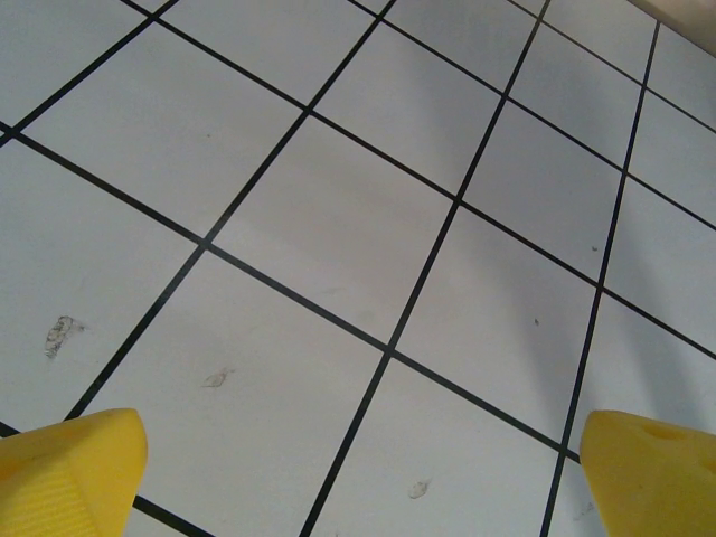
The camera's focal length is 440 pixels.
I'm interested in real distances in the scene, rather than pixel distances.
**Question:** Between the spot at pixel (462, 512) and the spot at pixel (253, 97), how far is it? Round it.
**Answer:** 0.23 m

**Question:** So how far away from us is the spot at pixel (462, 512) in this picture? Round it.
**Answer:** 0.19 m

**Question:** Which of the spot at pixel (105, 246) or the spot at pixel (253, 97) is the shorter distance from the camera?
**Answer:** the spot at pixel (105, 246)

